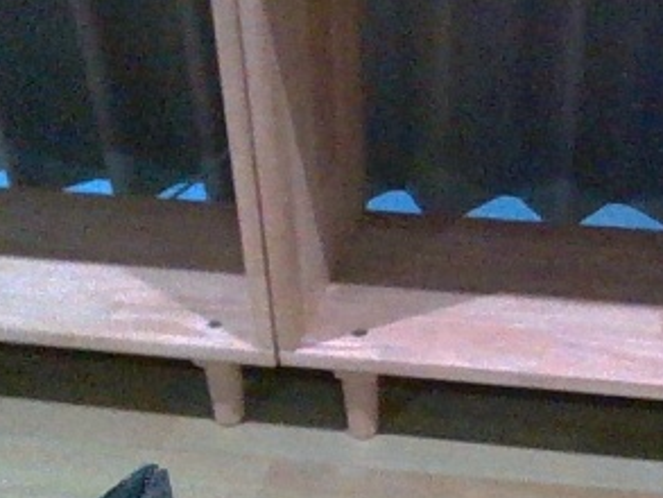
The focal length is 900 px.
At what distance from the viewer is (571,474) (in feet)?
2.70

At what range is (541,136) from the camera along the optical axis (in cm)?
96.8

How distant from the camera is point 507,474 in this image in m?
0.83

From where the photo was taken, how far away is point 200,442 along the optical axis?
900mm

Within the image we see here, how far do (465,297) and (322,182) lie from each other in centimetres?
17.7

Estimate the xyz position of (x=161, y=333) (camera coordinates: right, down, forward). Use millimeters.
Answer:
(-154, 79, 856)

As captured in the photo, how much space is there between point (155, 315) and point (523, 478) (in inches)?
15.02

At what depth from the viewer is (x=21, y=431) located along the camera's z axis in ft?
3.07

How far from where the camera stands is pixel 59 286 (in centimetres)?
94.2

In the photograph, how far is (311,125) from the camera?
2.670 feet

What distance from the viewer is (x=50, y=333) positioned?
0.88 metres

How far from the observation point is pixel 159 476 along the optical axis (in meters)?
0.10

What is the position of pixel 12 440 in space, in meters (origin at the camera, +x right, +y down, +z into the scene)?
(-0.311, 0.189, 0.927)

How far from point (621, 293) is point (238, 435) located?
0.40 m

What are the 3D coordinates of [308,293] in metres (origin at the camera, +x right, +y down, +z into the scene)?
(-0.020, 0.042, 0.867)
